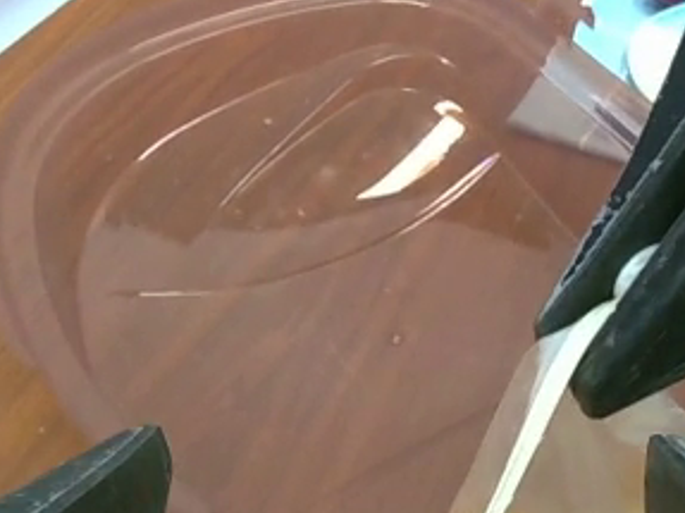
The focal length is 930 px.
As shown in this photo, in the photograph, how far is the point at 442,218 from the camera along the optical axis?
600 millimetres

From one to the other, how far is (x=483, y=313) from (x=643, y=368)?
37.3cm

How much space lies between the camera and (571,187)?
0.618 m

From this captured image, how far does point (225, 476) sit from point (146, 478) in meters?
0.343

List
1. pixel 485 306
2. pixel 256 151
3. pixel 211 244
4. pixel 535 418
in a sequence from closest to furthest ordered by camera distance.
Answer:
pixel 535 418
pixel 485 306
pixel 211 244
pixel 256 151

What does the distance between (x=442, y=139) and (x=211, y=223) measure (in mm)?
170

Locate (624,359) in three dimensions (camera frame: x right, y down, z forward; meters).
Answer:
(0.053, 0.019, 0.169)

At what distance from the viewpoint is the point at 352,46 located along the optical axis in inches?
25.23

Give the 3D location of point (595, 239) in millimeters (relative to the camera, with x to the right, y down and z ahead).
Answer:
(48, -3, 174)

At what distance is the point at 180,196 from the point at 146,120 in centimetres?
6.0

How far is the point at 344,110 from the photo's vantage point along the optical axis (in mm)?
652

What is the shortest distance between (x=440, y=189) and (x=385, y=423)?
0.621ft

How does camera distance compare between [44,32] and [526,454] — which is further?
[44,32]

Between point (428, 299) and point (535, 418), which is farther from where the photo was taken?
point (428, 299)

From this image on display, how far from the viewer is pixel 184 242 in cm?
59.2

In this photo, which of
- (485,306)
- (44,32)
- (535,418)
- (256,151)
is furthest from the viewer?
(44,32)

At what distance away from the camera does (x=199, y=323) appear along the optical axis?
0.545 metres

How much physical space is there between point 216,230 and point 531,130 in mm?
232

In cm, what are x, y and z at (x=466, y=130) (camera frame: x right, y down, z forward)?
(8.8, -8.9, 65.7)

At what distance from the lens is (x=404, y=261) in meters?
0.575

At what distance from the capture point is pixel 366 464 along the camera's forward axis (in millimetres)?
474

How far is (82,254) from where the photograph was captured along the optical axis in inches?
22.23

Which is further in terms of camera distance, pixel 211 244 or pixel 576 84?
pixel 576 84
